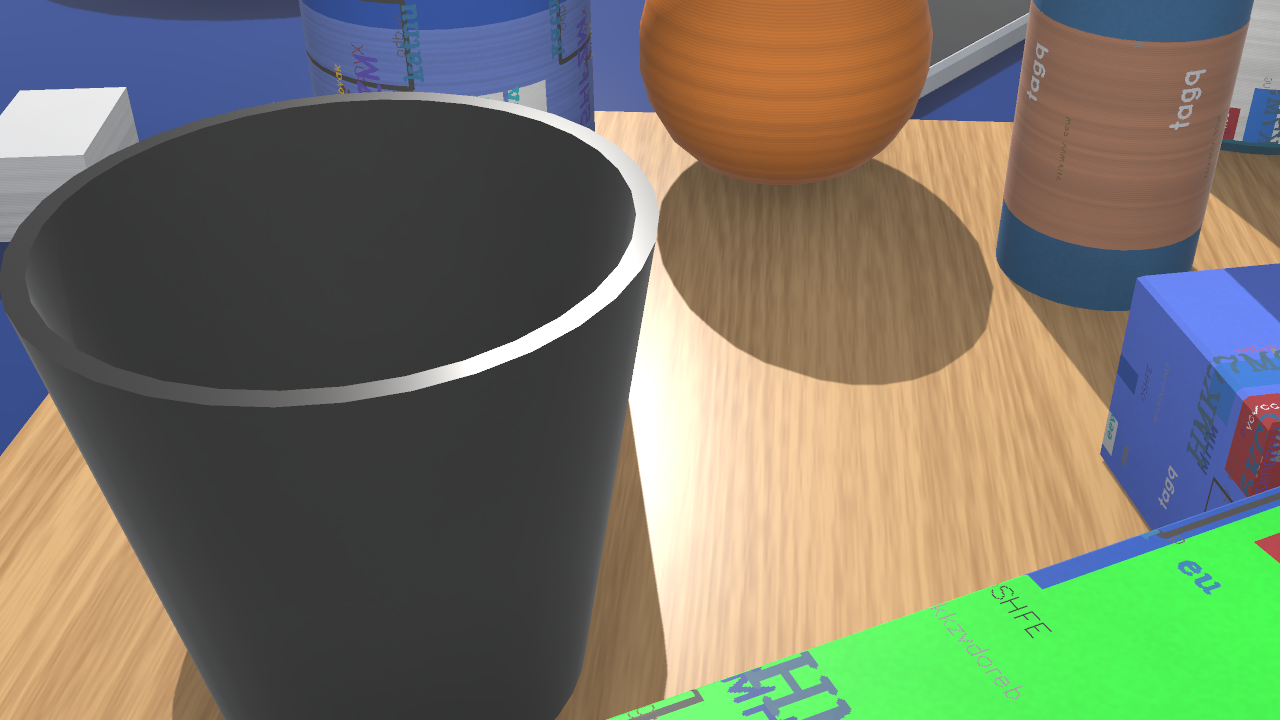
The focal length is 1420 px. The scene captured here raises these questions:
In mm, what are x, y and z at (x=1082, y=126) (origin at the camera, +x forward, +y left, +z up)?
(285, -89, 47)

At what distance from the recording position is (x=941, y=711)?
4.88 inches

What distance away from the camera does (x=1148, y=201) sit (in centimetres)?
29.0

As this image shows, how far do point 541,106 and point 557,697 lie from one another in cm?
15.0

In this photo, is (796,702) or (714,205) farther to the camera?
(714,205)

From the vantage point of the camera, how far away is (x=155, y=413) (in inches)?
5.97

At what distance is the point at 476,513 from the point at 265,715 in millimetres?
50

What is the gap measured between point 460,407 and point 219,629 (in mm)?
51

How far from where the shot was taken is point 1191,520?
0.474ft

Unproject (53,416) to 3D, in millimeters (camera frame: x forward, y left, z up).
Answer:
(279, 115, -11)

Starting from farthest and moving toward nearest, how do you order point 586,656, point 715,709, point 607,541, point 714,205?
1. point 714,205
2. point 607,541
3. point 586,656
4. point 715,709

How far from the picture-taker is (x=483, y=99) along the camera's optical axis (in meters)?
0.21

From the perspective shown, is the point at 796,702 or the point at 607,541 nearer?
the point at 796,702

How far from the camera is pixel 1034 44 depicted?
0.29 m

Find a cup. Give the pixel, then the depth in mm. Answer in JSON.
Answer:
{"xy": [368, 487], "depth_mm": 158}

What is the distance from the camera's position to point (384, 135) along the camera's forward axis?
0.22m

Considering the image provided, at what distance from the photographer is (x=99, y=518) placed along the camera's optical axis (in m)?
0.25
